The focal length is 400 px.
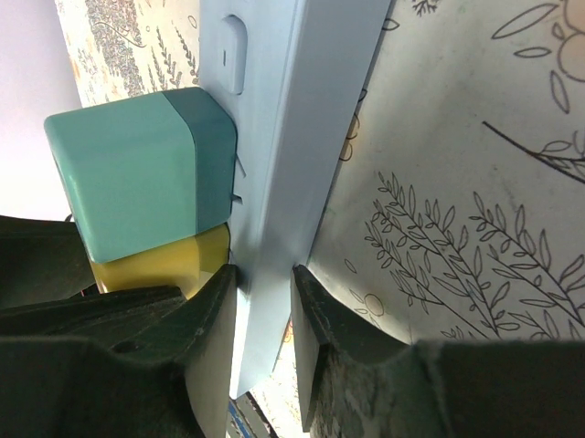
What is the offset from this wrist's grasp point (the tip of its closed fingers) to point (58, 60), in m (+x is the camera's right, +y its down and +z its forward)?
(-0.327, -0.250, 0.400)

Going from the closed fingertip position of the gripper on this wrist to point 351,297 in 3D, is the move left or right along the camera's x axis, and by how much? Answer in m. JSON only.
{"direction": "right", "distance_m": 0.031}

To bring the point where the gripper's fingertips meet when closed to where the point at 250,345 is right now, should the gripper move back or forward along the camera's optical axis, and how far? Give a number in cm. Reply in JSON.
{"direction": "forward", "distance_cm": 2.5}

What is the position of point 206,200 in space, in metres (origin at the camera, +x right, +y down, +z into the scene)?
(-0.026, -0.006, 0.117)

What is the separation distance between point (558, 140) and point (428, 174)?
1.13 inches

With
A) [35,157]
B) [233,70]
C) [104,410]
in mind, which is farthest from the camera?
[35,157]

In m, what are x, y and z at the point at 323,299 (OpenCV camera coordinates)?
(0.008, 0.021, 0.103)

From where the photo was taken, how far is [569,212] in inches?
2.90

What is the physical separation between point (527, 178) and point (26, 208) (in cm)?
73.7

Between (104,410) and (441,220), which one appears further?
(441,220)

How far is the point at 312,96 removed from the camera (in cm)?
9.2

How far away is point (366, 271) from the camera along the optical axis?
0.419 feet

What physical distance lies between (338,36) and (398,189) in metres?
0.042

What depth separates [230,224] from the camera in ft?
0.435

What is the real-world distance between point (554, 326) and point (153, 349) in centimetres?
7.9

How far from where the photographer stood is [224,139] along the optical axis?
0.106m

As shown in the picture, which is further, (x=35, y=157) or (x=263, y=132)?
(x=35, y=157)

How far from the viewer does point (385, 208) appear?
112 mm

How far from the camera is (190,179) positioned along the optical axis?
108 mm

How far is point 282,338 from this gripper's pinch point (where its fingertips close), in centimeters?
6.6

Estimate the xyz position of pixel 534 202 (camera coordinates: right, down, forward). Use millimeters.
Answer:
(46, -3, 78)

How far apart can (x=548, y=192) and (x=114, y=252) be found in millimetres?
105

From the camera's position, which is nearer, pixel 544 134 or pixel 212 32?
pixel 544 134

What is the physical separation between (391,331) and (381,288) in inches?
0.58

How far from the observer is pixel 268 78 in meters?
0.090

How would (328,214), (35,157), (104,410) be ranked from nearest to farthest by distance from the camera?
(104,410)
(328,214)
(35,157)

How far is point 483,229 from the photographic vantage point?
89mm
